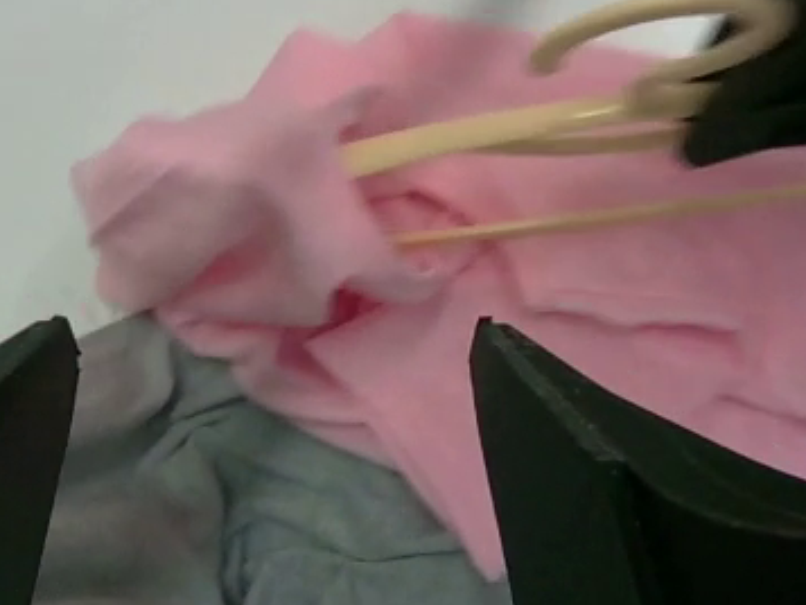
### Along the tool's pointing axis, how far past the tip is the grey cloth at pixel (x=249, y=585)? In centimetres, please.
Approximately 7.2 centimetres

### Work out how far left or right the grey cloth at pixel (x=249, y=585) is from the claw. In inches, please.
Left 1.0 inches

